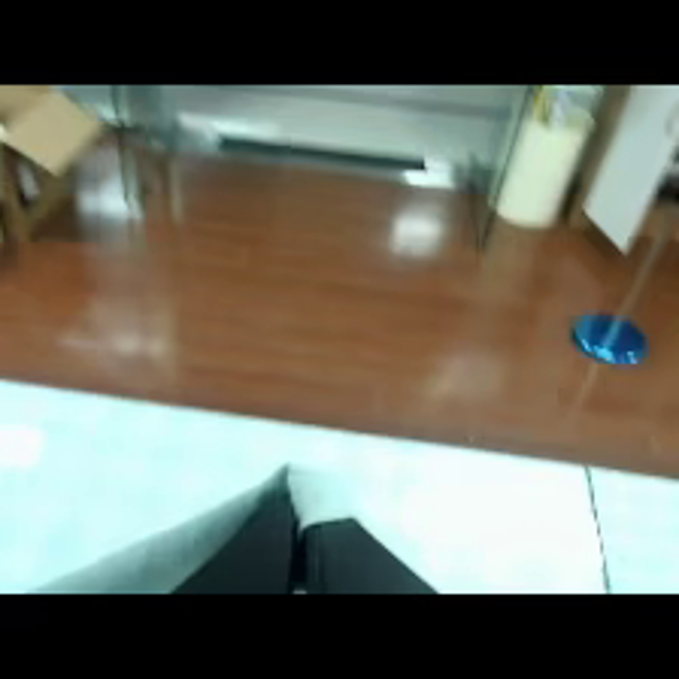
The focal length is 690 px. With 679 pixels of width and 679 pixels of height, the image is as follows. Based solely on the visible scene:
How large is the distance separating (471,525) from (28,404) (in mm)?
581

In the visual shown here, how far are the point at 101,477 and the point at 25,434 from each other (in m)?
0.119

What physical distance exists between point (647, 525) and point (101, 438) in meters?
0.687

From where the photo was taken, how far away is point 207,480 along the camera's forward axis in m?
0.851

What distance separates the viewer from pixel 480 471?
899 millimetres

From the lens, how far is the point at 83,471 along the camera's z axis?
0.843 meters

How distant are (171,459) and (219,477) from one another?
0.217 ft

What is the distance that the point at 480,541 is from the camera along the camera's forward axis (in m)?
0.825

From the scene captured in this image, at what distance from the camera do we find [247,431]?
90.9cm

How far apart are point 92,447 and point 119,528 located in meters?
0.125

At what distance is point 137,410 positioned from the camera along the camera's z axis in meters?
0.915

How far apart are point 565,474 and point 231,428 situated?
439mm

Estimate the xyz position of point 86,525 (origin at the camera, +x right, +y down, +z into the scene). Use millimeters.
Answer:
(-237, 169, 791)

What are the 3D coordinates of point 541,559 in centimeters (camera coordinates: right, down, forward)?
(28.9, 21.3, 81.6)

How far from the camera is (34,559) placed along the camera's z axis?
2.485ft

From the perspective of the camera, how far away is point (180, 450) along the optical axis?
0.879 m

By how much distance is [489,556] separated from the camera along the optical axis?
81.2 centimetres

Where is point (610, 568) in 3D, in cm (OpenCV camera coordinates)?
(36.8, 22.3, 81.3)
